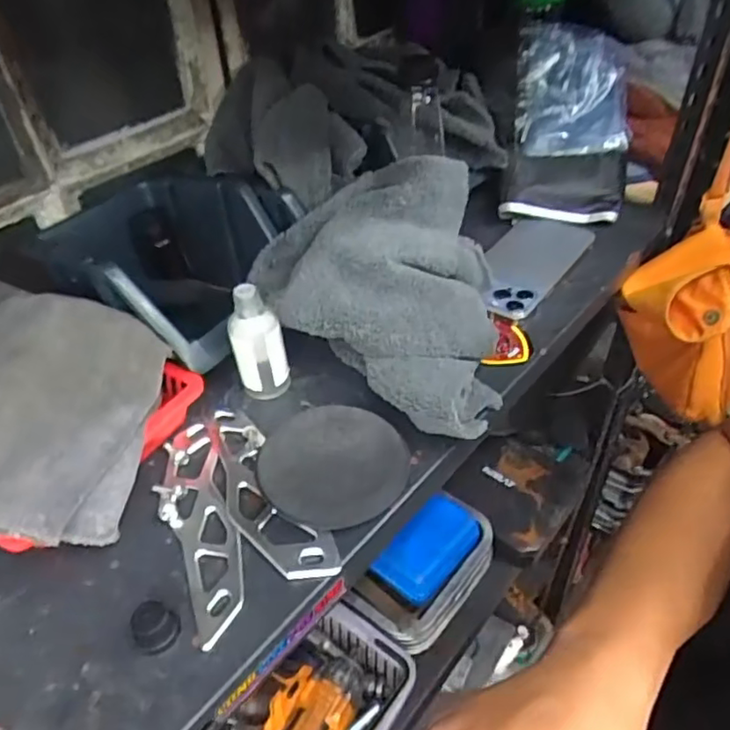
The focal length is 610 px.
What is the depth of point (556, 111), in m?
0.59
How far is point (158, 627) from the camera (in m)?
0.33
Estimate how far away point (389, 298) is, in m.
0.41
